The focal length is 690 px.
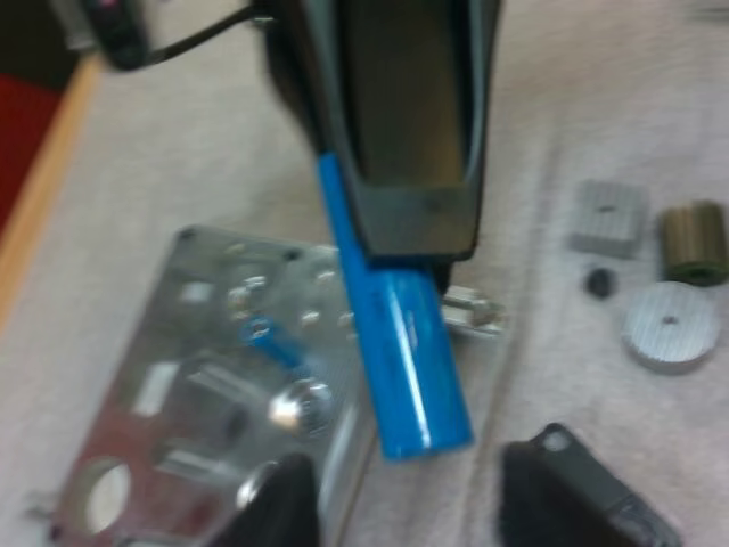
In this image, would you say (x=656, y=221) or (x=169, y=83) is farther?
(x=169, y=83)

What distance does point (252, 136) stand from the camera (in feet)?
2.007

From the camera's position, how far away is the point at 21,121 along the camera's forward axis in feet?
3.313

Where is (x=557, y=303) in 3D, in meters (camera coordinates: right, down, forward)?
(0.117, 0.011, 0.456)

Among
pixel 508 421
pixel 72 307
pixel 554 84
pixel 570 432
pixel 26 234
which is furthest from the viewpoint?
pixel 26 234

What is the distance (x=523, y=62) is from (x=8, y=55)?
2.551 ft

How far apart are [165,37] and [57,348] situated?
33.0 centimetres

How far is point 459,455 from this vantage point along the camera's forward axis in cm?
43.9

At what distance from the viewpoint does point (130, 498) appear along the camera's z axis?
0.442 meters

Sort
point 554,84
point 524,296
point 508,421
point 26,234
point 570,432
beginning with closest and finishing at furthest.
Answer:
point 570,432 → point 508,421 → point 524,296 → point 554,84 → point 26,234

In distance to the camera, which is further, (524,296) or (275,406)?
(524,296)

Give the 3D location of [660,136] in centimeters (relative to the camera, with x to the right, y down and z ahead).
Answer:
(19.3, -10.3, 47.9)

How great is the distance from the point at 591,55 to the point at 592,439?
0.288 meters

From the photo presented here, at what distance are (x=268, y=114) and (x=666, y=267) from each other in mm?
363

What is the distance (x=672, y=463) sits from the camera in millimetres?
396

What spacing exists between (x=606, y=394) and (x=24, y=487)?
0.444 metres

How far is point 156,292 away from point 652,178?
1.159ft

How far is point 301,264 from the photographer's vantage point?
1.536 feet

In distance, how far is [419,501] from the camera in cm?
43.6

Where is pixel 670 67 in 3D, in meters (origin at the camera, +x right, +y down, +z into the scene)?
(0.208, -0.156, 0.498)

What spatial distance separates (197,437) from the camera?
0.444 m

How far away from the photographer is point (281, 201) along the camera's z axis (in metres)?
0.572

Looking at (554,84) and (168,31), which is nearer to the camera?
(554,84)
